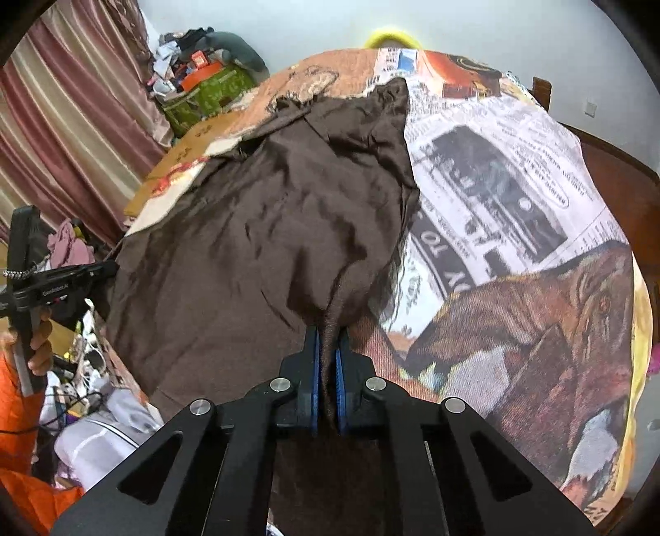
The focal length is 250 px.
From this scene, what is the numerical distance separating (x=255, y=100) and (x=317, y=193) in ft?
2.135

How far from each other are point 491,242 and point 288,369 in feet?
0.538

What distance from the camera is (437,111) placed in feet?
0.787

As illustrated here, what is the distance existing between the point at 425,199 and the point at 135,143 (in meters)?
1.855

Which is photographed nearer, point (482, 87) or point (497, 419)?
point (497, 419)

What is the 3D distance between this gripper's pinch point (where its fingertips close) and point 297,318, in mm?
27

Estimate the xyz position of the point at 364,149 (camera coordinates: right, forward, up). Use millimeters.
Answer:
(44, 236, 129)

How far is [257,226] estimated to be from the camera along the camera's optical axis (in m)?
0.207

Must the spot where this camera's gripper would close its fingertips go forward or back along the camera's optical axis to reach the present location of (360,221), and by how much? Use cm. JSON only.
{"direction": "forward", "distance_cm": 5.3}

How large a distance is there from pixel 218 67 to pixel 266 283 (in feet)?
5.657

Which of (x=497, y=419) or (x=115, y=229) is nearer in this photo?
(x=497, y=419)

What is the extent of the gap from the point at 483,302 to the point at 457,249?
45 mm

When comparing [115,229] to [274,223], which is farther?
[115,229]

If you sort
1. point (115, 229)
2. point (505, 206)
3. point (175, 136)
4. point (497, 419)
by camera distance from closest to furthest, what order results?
point (497, 419)
point (505, 206)
point (115, 229)
point (175, 136)

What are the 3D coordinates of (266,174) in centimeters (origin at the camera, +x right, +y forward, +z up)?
(-6.1, 26.2, 11.2)

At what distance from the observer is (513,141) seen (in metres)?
0.175

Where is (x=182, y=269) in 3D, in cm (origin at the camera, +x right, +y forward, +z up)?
(-12.5, 20.5, 0.5)

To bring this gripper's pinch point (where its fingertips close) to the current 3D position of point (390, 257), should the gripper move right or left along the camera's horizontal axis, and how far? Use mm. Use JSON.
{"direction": "right", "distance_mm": 42}

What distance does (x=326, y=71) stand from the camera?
540 mm

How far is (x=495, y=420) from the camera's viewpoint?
0.096 meters

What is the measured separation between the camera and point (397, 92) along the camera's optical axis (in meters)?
0.277

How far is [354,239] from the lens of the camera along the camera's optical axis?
171mm

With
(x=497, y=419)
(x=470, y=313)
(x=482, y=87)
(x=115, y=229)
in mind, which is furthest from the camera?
(x=115, y=229)

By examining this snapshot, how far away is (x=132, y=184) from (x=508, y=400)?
1.880 metres

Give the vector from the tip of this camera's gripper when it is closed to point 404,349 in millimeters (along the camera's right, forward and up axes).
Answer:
(46, 8, -6)

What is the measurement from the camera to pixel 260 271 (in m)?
0.175

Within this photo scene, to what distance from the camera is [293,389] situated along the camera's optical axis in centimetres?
7.7
